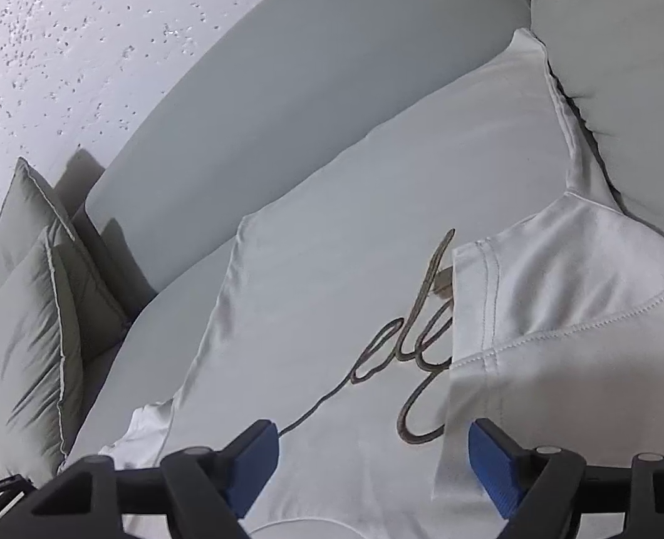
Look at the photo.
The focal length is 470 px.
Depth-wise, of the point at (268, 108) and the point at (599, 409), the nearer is the point at (599, 409).
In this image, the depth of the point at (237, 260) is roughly 57.5 cm.
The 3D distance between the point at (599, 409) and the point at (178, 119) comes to 70.6 cm.
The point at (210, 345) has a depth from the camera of 45.6 cm.
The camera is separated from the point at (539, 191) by 26.7 cm.
